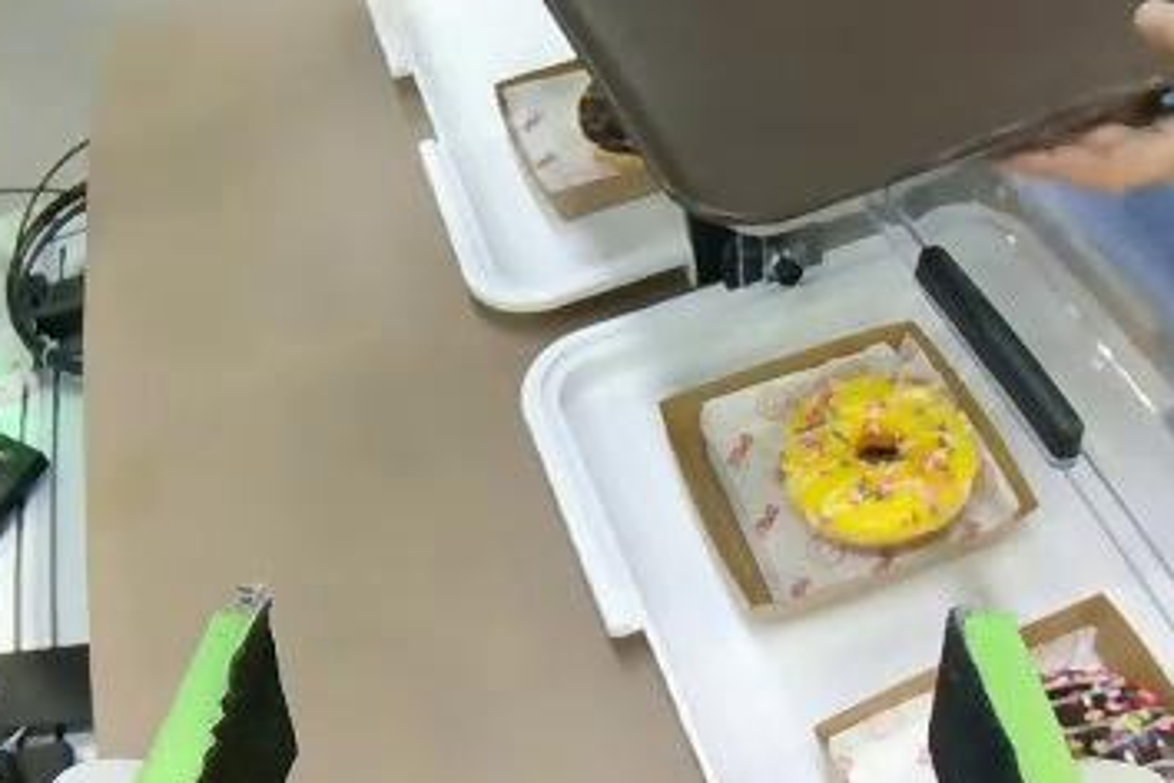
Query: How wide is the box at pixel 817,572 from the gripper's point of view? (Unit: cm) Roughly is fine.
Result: Looks like 15 cm.
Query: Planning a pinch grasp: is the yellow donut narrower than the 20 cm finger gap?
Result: Yes
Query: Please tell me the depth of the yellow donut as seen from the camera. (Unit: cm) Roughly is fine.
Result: Approximately 55 cm.
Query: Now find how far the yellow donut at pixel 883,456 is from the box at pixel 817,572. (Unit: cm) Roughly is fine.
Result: roughly 6 cm
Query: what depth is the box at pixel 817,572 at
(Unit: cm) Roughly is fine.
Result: Roughly 54 cm from the viewpoint.
